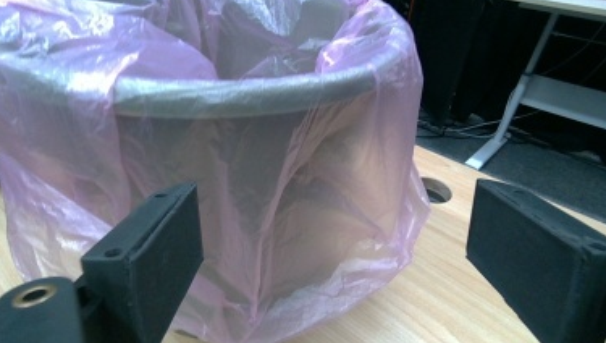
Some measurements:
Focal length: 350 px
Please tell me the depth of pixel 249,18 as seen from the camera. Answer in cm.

25.1

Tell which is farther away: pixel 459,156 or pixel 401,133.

pixel 459,156

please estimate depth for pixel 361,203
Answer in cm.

19.1

